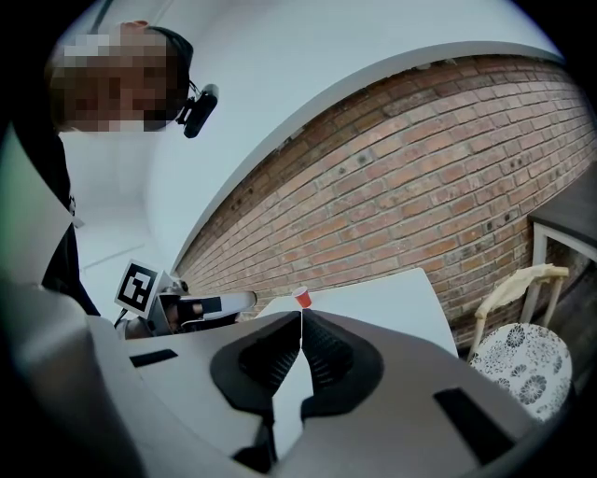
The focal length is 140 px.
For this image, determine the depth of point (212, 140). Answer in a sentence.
It's about 582 millimetres away.
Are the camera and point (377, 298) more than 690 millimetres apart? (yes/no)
no
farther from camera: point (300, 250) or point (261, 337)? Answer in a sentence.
Point (300, 250) is farther.
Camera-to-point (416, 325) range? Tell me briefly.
262 millimetres.
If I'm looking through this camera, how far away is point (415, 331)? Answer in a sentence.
It's 248 millimetres away.
